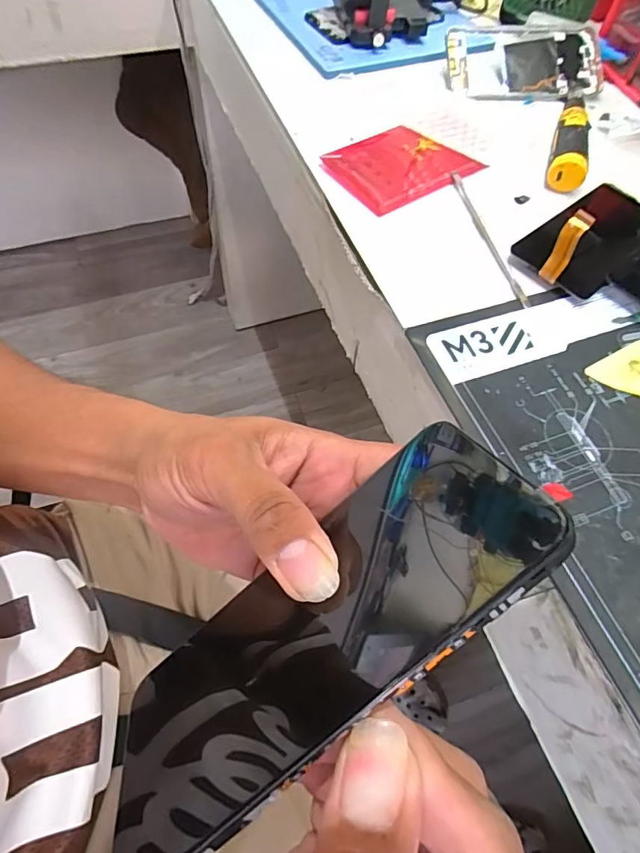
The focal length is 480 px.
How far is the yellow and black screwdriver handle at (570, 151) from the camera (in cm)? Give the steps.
Edges: (581, 97), (558, 193)
Real span: about 9.3 cm
Span in pixels = sqrt((581 - 558)^2 + (193 - 97)^2) = 99 px
Depth = focal length * real span / span in pixels = 480 * 9.3 / 99 = 45.1 cm
